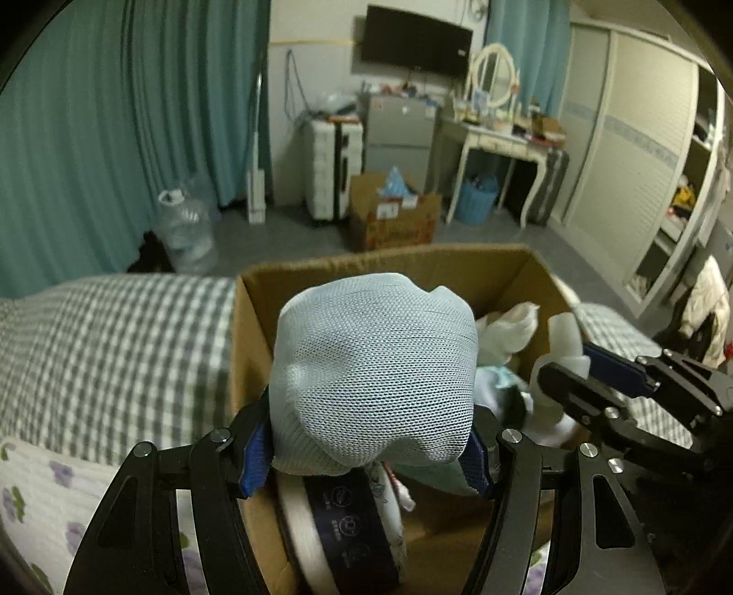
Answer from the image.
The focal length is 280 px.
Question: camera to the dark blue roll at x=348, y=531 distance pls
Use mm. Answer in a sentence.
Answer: The dark blue roll at x=348, y=531 is at a depth of 98 millimeters.

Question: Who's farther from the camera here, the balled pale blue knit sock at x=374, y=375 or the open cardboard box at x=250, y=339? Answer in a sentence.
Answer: As for the balled pale blue knit sock at x=374, y=375 and the open cardboard box at x=250, y=339, the farther away is the open cardboard box.

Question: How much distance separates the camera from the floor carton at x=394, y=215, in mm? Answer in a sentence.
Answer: From the lens, the floor carton at x=394, y=215 is about 1336 millimeters away.

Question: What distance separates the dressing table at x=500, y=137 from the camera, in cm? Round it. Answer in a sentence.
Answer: Seen from the camera, the dressing table at x=500, y=137 lies at a depth of 141 centimeters.

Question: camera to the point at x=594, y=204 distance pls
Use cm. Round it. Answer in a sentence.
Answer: Relative to the camera, the point at x=594, y=204 sits at a depth of 158 centimeters.

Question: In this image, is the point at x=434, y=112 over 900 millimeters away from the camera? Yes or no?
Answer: Yes

